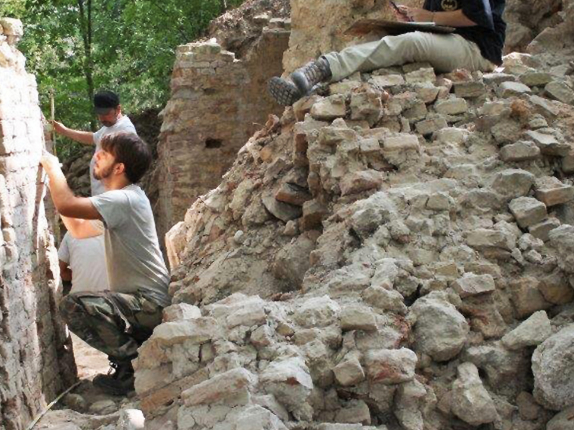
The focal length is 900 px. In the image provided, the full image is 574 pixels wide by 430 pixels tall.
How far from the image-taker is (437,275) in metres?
3.94

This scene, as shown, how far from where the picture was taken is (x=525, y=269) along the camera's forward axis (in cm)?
398

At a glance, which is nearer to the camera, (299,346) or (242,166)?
(299,346)

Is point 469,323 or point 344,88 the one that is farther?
point 344,88

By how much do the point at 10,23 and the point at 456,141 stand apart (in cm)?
272

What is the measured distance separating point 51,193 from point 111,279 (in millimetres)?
666

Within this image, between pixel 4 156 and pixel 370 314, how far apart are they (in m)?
2.26

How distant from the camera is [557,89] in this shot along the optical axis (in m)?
4.89

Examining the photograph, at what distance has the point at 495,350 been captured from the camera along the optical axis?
12.1ft

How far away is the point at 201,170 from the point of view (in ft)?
35.4

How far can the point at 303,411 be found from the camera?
3368 mm

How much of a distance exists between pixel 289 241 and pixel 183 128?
608 cm

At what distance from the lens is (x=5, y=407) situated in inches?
174

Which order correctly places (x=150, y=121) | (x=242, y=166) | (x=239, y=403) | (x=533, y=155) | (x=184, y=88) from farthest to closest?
(x=150, y=121) > (x=184, y=88) > (x=242, y=166) > (x=533, y=155) > (x=239, y=403)

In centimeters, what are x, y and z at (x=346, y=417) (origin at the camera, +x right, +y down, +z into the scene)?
(22, 76, 343)

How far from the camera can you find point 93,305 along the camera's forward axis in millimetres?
5075

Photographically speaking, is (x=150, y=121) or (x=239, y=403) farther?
(x=150, y=121)

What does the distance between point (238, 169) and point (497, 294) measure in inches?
103

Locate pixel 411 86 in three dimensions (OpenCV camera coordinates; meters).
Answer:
(0.68, -0.70, 4.94)

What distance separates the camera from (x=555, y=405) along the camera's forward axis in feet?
11.5

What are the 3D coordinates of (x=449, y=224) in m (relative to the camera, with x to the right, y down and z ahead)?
(0.74, 0.04, 4.15)

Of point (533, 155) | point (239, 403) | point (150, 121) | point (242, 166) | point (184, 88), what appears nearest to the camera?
point (239, 403)

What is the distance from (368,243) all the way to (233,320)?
777 mm
